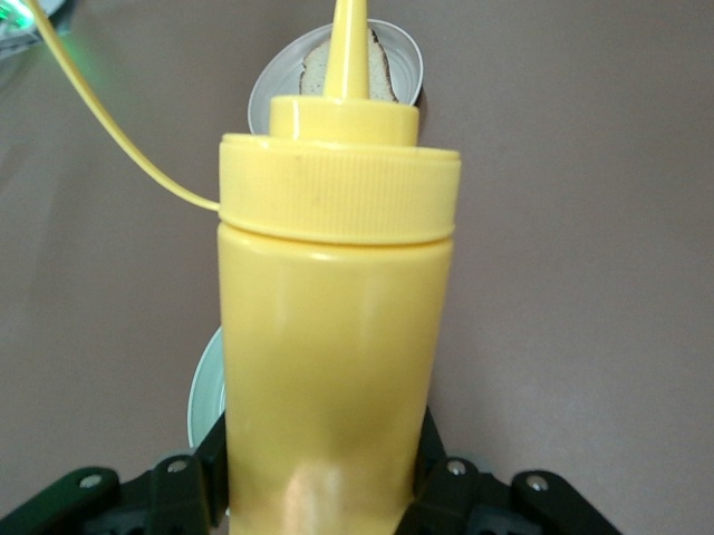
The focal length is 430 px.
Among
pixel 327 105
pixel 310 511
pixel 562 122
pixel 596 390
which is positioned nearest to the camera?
pixel 327 105

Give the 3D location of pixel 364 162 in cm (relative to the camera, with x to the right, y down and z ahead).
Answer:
(0.1, -1.9, 7.6)

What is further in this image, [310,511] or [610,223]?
[610,223]

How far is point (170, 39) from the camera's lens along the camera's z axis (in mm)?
620

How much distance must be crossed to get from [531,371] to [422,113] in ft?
0.891

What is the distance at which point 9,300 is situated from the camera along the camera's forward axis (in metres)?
0.515

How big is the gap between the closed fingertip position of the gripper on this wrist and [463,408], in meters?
0.188

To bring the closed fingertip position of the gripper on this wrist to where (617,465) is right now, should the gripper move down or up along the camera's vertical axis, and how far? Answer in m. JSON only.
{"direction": "down", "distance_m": 0.070}

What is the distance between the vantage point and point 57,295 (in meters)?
0.494

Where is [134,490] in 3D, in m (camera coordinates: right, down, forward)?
(-0.058, 0.057, 0.110)

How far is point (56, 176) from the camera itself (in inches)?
22.79

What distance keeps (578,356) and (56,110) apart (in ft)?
2.479

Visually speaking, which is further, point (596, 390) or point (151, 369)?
point (151, 369)

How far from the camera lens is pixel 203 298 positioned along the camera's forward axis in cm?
43.2

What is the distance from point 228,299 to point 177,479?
0.051 meters

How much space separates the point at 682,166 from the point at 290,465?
15.26 inches

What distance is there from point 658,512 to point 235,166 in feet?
1.078

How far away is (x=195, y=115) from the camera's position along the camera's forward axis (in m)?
0.540

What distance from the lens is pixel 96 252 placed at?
50.2 cm

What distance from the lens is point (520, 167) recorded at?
1.258ft

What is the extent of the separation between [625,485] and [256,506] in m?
0.271

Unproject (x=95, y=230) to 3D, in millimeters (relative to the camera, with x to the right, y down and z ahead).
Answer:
(-319, -47, 517)

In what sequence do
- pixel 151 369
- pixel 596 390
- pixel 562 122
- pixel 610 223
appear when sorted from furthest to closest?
pixel 151 369 → pixel 562 122 → pixel 610 223 → pixel 596 390

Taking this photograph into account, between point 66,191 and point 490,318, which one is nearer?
point 490,318

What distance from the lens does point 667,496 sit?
0.269 m

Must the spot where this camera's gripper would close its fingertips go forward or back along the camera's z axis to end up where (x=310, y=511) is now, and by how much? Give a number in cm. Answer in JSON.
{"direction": "back", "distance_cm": 5.8}

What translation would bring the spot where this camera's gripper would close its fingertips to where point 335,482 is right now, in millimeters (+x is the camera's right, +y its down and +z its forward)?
(5, -10, -63)
